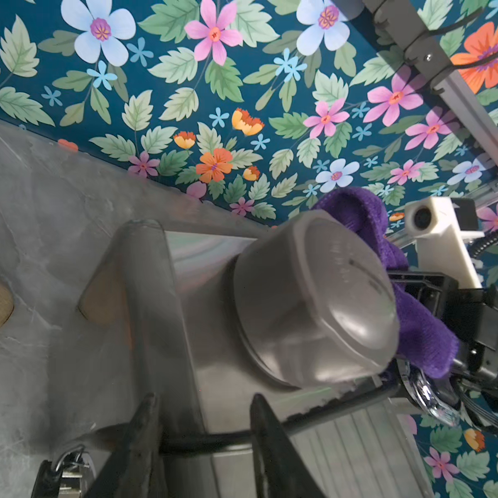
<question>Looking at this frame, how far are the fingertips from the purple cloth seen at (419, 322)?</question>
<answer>18.7 cm, roughly.</answer>
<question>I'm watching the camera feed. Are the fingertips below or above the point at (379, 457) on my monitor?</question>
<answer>In the shot, the fingertips are above the point at (379, 457).</answer>
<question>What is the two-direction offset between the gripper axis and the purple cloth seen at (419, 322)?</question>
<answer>Move 15.4 cm right and 4.7 cm down.</answer>
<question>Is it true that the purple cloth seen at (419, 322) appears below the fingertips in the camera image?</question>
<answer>No.</answer>
